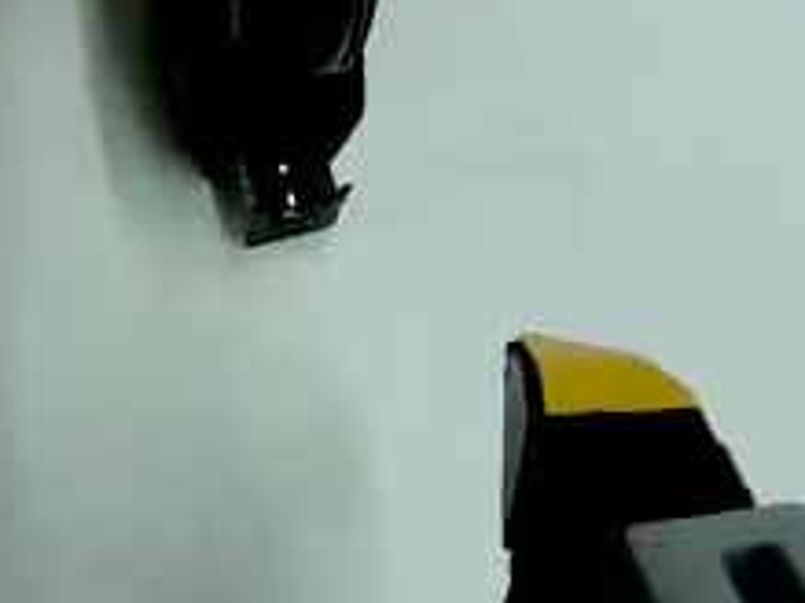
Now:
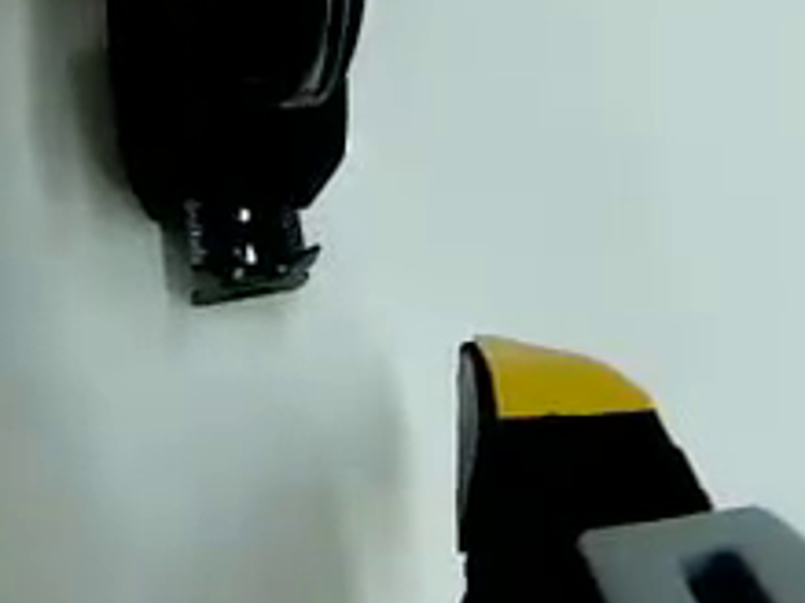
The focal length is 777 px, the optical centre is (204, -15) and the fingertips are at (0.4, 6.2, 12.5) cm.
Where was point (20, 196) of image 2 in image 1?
[36, 185]
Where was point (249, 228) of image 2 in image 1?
[288, 178]
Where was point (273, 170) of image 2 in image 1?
[306, 127]
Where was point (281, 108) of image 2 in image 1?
[314, 75]
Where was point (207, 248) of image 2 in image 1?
[258, 193]
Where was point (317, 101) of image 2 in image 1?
[344, 68]
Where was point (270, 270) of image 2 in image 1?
[310, 209]
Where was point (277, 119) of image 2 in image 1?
[311, 84]
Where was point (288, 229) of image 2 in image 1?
[320, 177]
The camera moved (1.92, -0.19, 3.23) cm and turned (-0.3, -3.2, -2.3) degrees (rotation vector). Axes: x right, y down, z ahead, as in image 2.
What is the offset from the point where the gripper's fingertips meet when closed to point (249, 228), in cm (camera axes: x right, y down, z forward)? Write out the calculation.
In image 1: (288, 178)
Lens distortion: small
With the camera's turn undone = (288, 178) rotated by (0.3, 3.2, 2.3) degrees = (324, 179)
Shift in x = 324 - 249 = 75 px
Pixels from centre = 324 - 204 = 120 px
Depth = (focal length × move right - pixels from centre × move ahead) / shift = (777 × 1.92 - 120 × 3.23) / 75 = (1491.84 - 387.6) / 75 = 1104.24 / 75 = 14.7 cm
Right of the camera ≈ 0.9 cm
Down from the camera ≈ 4.8 cm
Offset = (right, down, depth) - fingertips = (0.9, 4.8, 14.7) - (0.4, 6.2, 12.5) = (0.5, -1.4, 2.2) cm
Would closing now pinch that exact spot? no
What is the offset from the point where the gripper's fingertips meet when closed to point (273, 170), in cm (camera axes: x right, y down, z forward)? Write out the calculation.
In image 1: (306, 127)
Lens distortion: small
With the camera's turn undone = (306, 127) rotated by (0.3, 3.2, 2.3) degrees = (345, 129)
Shift in x = 345 - 273 = 72 px
Pixels from centre = 345 - 204 = 141 px
Depth = (focal length × move right - pixels from centre × move ahead) / shift = (777 × 1.92 - 141 × 3.23) / 72 = (1491.84 - 455.43) / 72 = 1036.41 / 72 = 14.4 cm
Right of the camera = (x - centre x) × depth / focal length = (273 - 204) × 14.4 / 777 = 1.3 cm
Down from the camera = (y - centre y) × depth / focal length = (170 - (-15)) × 14.4 / 777 = 3.4 cm
Offset = (right, down, depth) - fingertips = (1.3, 3.4, 14.4) - (0.4, 6.2, 12.5) = (0.9, -2.8, 1.9) cm
Would closing now pinch that exact spot? no
